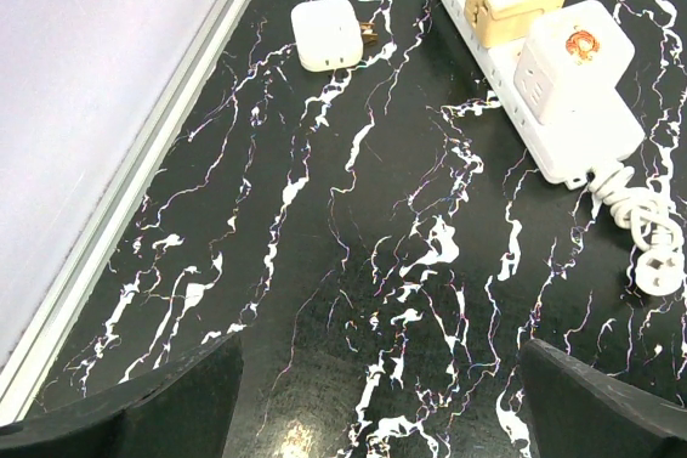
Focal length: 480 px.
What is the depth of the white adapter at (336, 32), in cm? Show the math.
True span ≈ 5.6 cm
Opposite edges: (297, 40), (360, 28)
Span in pixels = √((360 − 297)² + (40 − 28)²) = 64 px
Distance from the camera = focal length × true span / span in pixels = 480 × 5.6 / 64 = 42.0 cm
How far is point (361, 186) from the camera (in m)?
0.378
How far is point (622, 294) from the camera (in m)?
0.352
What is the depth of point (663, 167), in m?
0.389
